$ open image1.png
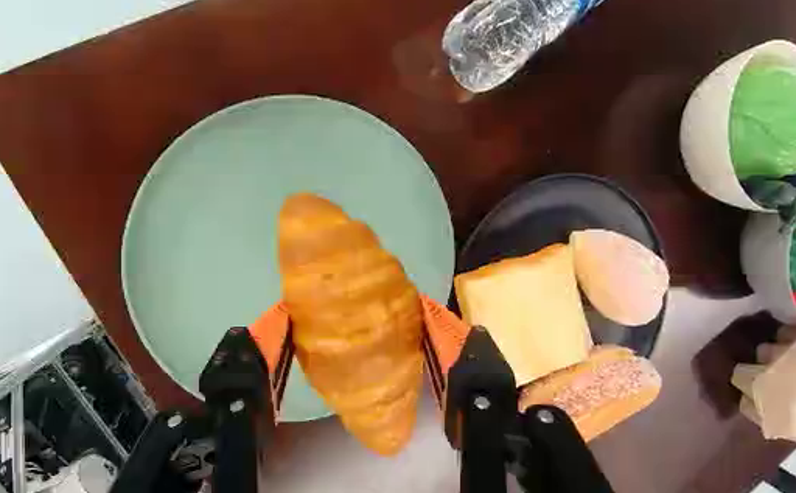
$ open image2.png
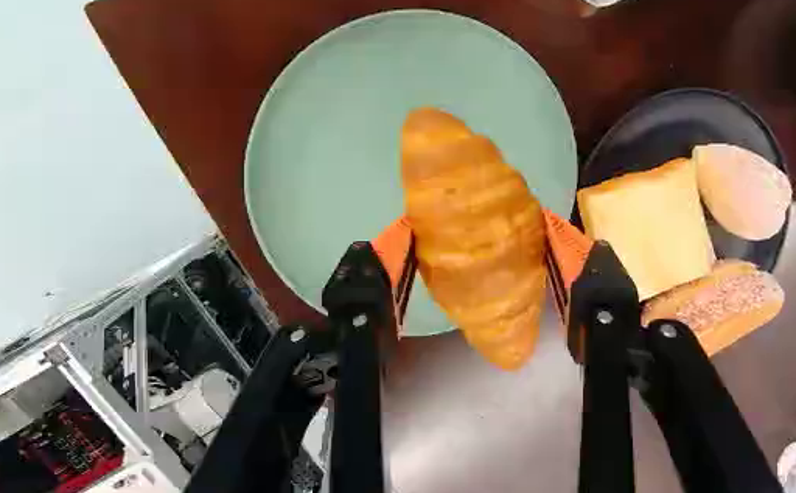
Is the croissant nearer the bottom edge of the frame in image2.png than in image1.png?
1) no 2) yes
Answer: 1) no
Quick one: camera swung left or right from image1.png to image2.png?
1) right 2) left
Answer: 2) left
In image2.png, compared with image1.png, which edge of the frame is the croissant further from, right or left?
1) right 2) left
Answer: 2) left
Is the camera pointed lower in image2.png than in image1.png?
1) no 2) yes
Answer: 2) yes
